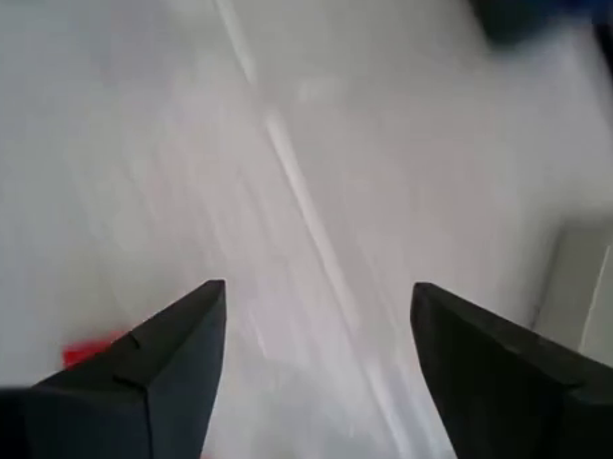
Q: I'm trying to tell which is farther from the camera, pixel [116, 367] or pixel [606, 250].
A: pixel [606, 250]
Q: Looking at this photo, what's the depth of pixel [235, 448], in m? Leave out the unit.
A: 0.343
Q: distance camera pixel [549, 172]
Use m. Leave out the unit.
A: 0.442
Q: Depth estimate for pixel [512, 66], please. Use m. Leave out the unit.
A: 0.440
Q: Tell me the distance between pixel [301, 343] and pixel [235, 448]. Use m. Leave out the unit.
A: 0.098
Q: Checking: how far is pixel [301, 343] from my camera right now, in m? Leave out the unit.
A: 0.363
Q: what's the real distance pixel [512, 66] to pixel [434, 346]
Use m. Leave out the unit.
A: 0.427
